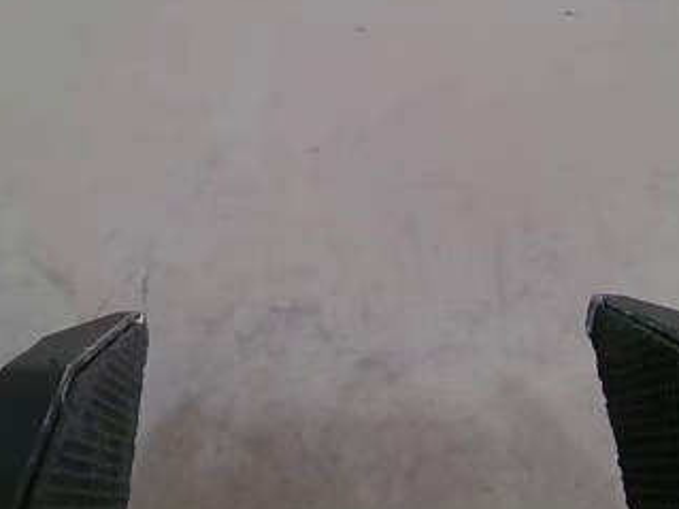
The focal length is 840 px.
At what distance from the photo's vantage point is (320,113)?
0.729 ft

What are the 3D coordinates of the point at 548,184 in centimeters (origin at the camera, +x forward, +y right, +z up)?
(19.3, 4.7, 1.6)

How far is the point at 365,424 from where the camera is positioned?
149 mm

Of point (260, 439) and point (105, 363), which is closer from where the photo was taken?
point (105, 363)

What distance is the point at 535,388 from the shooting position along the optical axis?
152mm

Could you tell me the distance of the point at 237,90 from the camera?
23.5 cm

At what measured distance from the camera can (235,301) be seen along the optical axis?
0.17 metres

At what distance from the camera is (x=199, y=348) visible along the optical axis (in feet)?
0.54

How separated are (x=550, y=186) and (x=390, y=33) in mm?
83

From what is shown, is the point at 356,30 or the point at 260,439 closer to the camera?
the point at 260,439

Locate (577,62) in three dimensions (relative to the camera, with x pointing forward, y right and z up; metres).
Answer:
(0.228, 0.063, 0.051)

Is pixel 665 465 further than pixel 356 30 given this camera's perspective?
No

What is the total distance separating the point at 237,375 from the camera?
0.16 m

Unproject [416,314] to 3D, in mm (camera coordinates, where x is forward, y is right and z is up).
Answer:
(168, 15, -12)

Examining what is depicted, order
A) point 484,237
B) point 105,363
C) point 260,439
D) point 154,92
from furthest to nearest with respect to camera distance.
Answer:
1. point 154,92
2. point 484,237
3. point 260,439
4. point 105,363

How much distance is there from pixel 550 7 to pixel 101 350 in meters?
0.20

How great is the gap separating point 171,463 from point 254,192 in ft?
0.25

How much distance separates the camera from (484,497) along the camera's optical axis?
0.14 m

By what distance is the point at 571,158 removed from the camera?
198 mm

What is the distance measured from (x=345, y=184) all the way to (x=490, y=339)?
0.06 metres

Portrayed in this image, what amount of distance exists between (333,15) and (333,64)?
0.097 ft

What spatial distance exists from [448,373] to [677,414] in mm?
73

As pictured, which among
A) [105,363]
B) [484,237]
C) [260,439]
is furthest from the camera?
[484,237]
